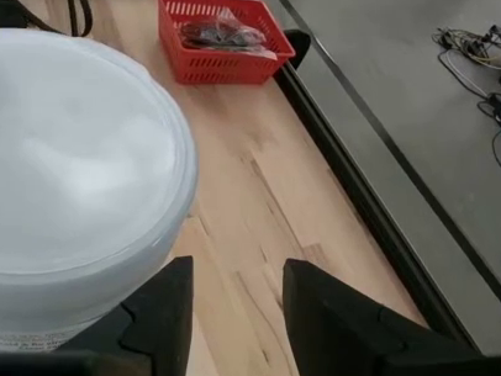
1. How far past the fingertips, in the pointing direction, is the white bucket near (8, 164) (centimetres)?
2.1cm
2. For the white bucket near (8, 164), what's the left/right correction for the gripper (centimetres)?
left: 6.9cm
